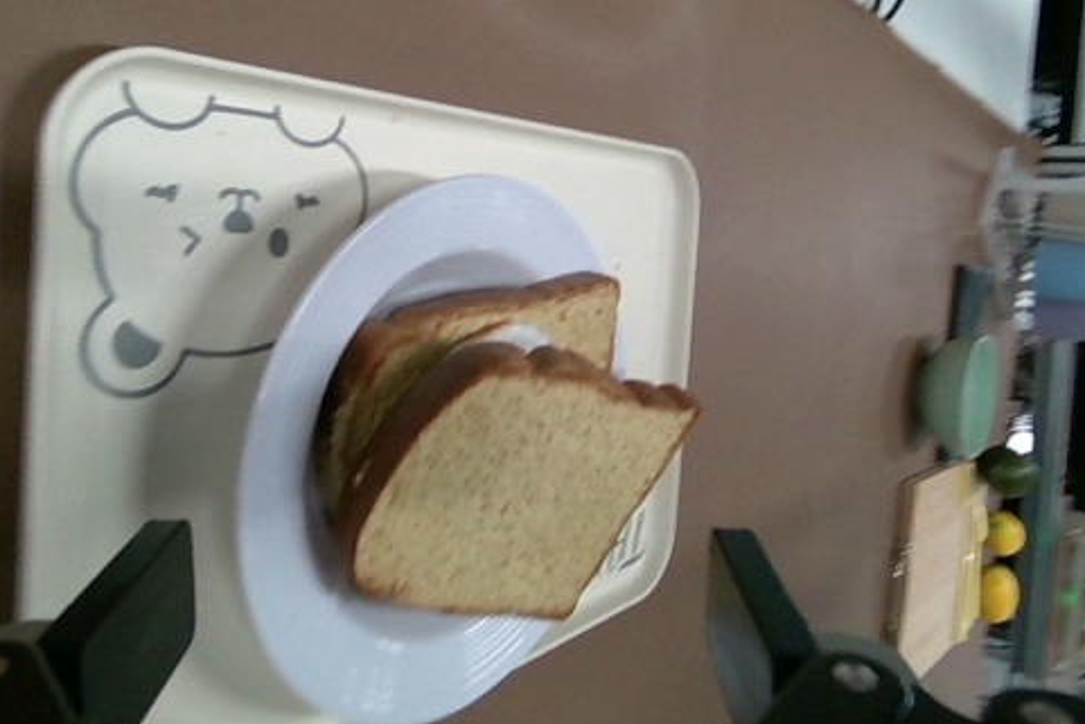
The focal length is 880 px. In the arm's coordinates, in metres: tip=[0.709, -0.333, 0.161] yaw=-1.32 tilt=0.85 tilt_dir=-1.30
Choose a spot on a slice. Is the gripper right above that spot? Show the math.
Slice: at (488, 499)
Spot straight below the gripper: (82, 424)
Error right in the picture ≈ 0.120 m
Error up in the picture ≈ -0.044 m
Picture right, in the arm's axes = (cos(yaw), sin(yaw)) = (cos(-1.32), sin(-1.32)) = (0.248, -0.969)
Picture up, in the arm's axes = (-sin(yaw), cos(yaw)) = (0.969, 0.248)
Move = error right * picture right + error up * picture up = 0.120 * (0.248, -0.969) + (-0.044) * (0.969, 0.248) = (-0.013, -0.127) m
Goal = tip + move = (0.709, -0.333) + (-0.013, -0.127) = (0.696, -0.460) m
Distance to move = sqrt((-0.013)^2 + (-0.127)^2) = 0.128 m
Lined up (within 0.02 m)? 0.128 >= 0.02, so no
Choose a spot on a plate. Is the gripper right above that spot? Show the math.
Plate: at (389, 668)
Spot straight below the gripper: (82, 424)
Error right in the picture ≈ 0.102 m
Error up in the picture ≈ -0.117 m
Picture right, in the arm's axes = (cos(yaw), sin(yaw)) = (cos(-1.32), sin(-1.32)) = (0.248, -0.969)
Picture up, in the arm's axes = (-sin(yaw), cos(yaw)) = (0.969, 0.248)
Move = error right * picture right + error up * picture up = 0.102 * (0.248, -0.969) + (-0.117) * (0.969, 0.248) = (-0.088, -0.128) m
Goal = tip + move = (0.709, -0.333) + (-0.088, -0.128) = (0.621, -0.461) m
Distance to move = sqrt((-0.088)^2 + (-0.128)^2) = 0.155 m
Lined up (within 0.02 m)? 0.155 >= 0.02, so no
